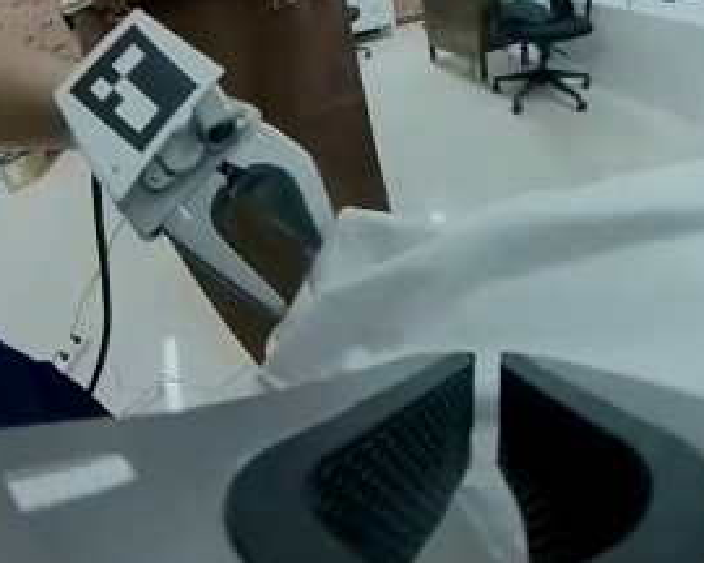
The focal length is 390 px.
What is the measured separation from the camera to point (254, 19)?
486 mm

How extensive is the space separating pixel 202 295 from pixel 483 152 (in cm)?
142.8

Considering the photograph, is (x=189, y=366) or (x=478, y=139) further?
(x=478, y=139)

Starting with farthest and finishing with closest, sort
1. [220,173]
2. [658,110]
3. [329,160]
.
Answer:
1. [658,110]
2. [329,160]
3. [220,173]

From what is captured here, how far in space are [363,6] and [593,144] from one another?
115.53 inches

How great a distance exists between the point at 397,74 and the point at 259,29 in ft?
8.737

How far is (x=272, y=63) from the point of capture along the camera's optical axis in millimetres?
538

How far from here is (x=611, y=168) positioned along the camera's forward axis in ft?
4.739

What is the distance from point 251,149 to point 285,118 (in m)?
0.389

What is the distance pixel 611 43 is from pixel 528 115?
0.713m

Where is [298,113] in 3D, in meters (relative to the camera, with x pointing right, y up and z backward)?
(-0.095, 0.257, -0.602)

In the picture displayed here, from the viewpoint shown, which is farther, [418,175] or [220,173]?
[418,175]

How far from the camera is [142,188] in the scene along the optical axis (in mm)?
232

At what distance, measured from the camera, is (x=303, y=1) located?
48.5 cm

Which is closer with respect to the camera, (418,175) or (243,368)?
(243,368)

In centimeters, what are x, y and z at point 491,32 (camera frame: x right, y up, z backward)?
(83.6, 160.4, -209.0)

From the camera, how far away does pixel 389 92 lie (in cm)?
259.5

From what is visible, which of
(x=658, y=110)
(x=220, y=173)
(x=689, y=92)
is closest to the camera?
(x=220, y=173)

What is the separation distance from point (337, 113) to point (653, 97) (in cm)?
207.1

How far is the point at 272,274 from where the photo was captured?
2.581ft

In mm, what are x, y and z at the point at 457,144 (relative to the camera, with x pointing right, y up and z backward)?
(533, 708, -1927)

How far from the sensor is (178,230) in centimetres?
24.4

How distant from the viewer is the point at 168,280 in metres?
1.793
